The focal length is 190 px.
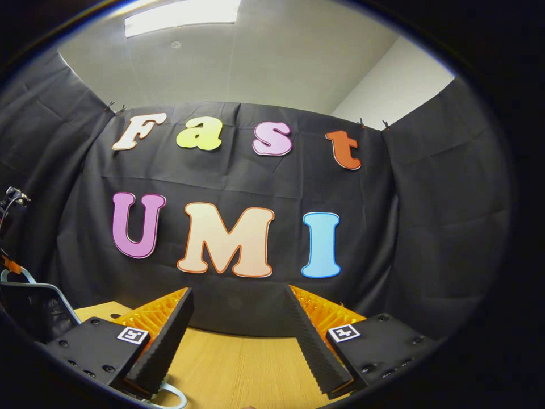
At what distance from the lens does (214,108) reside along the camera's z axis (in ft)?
2.968

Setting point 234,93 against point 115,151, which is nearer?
point 115,151

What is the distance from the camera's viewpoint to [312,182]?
0.822 meters

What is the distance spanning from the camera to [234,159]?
79.2 centimetres

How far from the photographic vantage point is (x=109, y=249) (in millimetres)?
517

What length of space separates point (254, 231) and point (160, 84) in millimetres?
2662

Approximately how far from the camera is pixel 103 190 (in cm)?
57.2

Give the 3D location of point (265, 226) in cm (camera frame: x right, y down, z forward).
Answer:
(-2.6, 9.8, 69.8)

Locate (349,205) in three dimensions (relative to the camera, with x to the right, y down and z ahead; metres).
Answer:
(0.368, 0.005, 0.810)

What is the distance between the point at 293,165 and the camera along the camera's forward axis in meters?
0.838

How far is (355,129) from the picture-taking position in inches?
39.61

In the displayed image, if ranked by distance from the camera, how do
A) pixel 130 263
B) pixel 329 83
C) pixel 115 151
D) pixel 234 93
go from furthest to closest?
pixel 234 93 → pixel 329 83 → pixel 115 151 → pixel 130 263

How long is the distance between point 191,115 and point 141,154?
0.398m

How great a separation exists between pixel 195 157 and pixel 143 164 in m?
0.257

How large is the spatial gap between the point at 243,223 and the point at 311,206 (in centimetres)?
30.3

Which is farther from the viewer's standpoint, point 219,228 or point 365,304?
point 365,304

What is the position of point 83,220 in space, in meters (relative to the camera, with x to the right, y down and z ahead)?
(-0.877, 0.078, 0.507)

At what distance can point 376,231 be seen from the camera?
79.6cm

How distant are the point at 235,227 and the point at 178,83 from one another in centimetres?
248.8

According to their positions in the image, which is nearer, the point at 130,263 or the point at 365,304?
the point at 130,263

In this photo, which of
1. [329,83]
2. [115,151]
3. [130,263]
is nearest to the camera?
[130,263]

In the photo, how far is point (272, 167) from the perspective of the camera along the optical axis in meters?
0.815

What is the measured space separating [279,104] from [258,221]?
2343 millimetres
